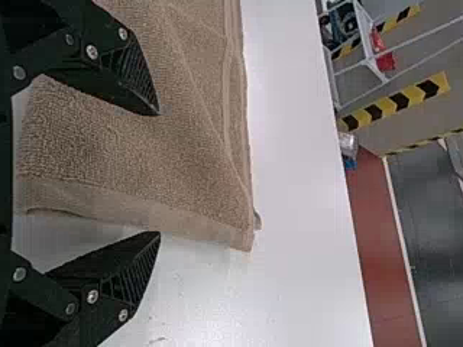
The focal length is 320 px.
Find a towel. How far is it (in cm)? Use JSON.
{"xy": [116, 166], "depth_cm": 18.8}
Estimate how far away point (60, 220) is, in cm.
16.9
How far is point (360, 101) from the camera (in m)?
2.277
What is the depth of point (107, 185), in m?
0.182
